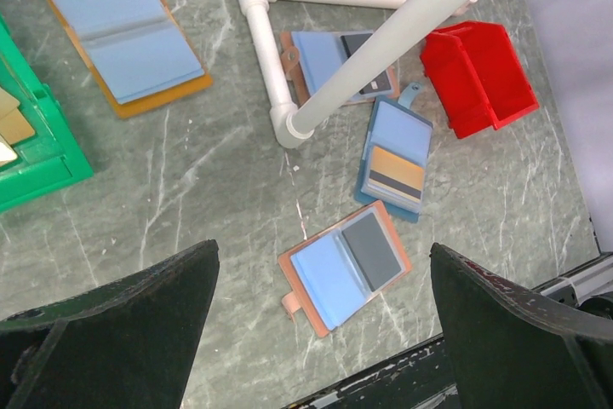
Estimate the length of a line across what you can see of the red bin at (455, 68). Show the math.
Physical size ≈ 13.3 cm
Opposite edges: (437, 92), (516, 56)
Size in pixels = √((516 − 437)² + (92 − 56)²) = 87 px
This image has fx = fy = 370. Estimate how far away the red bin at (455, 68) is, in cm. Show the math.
Distance = focal length × physical size / size in pixels = 370 × 13.3 / 87 = 56.6 cm
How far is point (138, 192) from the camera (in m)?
0.36
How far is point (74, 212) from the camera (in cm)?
33.5
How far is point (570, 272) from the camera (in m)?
0.66
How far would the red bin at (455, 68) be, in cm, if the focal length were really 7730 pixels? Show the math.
Distance = focal length × physical size / size in pixels = 7730 × 13.3 / 87 = 1181.7 cm
